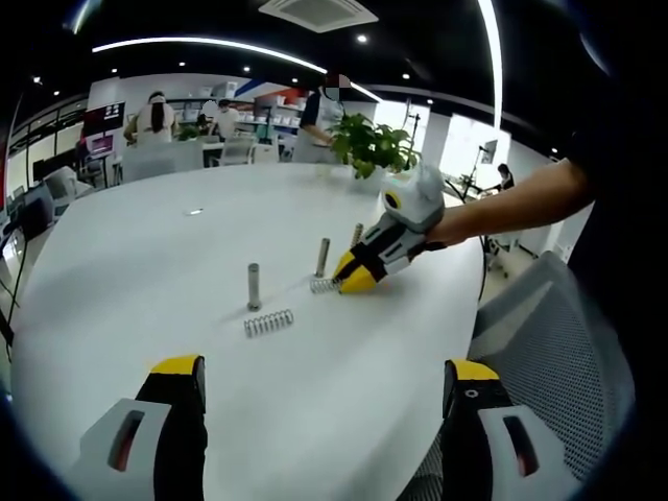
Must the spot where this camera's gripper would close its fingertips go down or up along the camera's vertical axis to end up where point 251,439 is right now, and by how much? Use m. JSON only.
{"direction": "down", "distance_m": 0.077}

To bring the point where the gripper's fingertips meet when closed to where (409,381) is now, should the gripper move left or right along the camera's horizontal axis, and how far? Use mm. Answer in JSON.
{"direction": "right", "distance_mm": 75}

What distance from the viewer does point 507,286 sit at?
0.918 feet

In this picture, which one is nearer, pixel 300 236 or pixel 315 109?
pixel 300 236

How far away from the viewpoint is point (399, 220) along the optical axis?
0.295 meters

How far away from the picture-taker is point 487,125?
3.281m

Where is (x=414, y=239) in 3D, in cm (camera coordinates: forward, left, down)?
(26.6, -10.7, -2.4)

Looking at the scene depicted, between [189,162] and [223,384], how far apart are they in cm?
112.7

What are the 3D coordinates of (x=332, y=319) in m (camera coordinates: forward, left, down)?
(0.247, -0.002, 0.071)

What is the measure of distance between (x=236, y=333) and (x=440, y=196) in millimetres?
280

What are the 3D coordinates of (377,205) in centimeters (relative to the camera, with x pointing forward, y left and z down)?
(73.3, -16.0, -18.4)

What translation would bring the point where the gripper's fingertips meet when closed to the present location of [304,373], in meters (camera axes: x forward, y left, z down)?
(0.066, 0.028, 0.046)

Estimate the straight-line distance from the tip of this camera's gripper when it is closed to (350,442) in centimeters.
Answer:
8.7

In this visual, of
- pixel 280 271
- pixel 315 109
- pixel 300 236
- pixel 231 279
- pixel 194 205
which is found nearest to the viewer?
pixel 231 279

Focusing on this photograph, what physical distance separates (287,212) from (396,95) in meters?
5.663

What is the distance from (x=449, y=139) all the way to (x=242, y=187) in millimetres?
5158

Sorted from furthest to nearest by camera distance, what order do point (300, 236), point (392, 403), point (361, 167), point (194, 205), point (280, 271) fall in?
point (361, 167), point (194, 205), point (300, 236), point (280, 271), point (392, 403)

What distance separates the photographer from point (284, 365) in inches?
7.24

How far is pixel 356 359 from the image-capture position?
0.669ft

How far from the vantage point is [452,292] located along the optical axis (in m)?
0.338

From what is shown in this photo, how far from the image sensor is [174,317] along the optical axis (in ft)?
0.639

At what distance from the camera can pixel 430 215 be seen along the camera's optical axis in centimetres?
24.8

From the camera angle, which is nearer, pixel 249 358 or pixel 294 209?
pixel 249 358

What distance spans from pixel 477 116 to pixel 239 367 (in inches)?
223.39

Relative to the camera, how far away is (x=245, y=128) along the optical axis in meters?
4.135

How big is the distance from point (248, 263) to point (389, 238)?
0.681 feet

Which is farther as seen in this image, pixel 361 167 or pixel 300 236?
pixel 361 167
